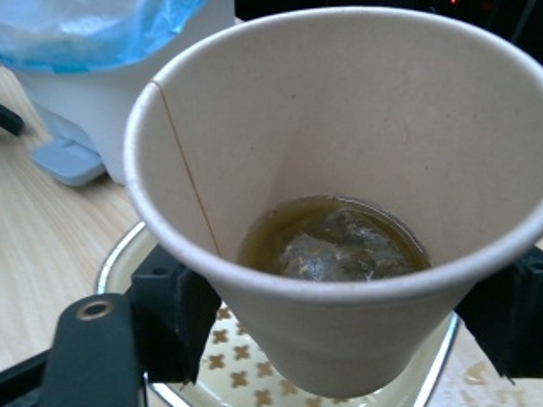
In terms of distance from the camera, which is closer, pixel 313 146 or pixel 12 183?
pixel 313 146

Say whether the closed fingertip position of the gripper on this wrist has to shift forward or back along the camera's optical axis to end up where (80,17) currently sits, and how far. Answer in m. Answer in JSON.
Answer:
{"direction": "forward", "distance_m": 0.128}

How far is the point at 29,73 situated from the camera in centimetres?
30.6

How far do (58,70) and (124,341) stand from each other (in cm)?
27.6

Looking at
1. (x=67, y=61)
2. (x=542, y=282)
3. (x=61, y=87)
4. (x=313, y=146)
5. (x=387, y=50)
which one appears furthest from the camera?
(x=61, y=87)

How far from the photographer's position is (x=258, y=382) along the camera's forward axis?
153 millimetres

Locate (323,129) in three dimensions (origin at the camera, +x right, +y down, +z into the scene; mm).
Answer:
(15, -21, 105)

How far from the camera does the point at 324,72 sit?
3.60 inches

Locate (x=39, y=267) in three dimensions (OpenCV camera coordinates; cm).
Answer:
(-18.7, 5.2, 31.4)

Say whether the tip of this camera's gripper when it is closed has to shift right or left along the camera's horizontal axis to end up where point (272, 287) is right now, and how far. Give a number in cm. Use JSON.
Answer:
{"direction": "left", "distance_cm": 1.8}

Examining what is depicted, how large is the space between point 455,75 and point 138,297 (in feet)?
0.26

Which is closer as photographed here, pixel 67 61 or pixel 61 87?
pixel 67 61

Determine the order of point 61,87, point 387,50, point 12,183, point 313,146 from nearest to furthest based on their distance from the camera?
point 387,50 → point 313,146 → point 61,87 → point 12,183

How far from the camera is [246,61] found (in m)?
0.09

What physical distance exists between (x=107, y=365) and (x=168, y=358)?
0.02m

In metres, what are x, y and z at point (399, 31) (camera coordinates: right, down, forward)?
(0.029, -0.038, 0.080)

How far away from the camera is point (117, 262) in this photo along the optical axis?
0.17 m

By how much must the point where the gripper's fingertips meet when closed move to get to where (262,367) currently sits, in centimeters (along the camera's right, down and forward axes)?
(-2.2, 6.3, 4.5)

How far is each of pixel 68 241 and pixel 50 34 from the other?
6.63 inches

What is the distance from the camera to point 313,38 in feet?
0.28

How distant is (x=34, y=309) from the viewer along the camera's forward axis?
0.29 meters

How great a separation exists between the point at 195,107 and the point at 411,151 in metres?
0.06

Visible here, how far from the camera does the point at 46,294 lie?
297 mm

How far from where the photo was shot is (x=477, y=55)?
70mm

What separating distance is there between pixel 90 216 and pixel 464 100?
346mm

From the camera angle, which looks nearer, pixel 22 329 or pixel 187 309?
pixel 187 309

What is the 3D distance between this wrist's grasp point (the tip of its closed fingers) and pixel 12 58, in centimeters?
28.8
